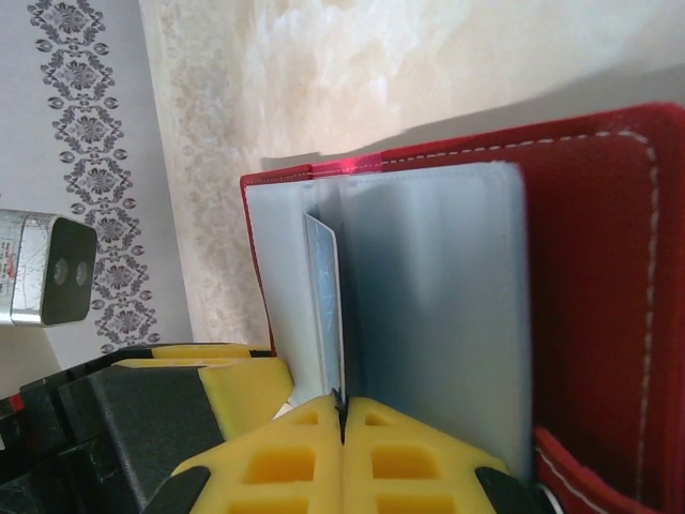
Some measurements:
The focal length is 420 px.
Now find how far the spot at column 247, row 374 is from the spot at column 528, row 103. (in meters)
0.127 m
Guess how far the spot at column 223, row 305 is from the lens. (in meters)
0.314 m
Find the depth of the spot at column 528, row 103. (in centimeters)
6.7 cm
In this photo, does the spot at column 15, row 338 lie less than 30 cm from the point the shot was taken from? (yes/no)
yes
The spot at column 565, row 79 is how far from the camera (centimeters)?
6.1 cm
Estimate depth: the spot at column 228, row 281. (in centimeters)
28.5 cm
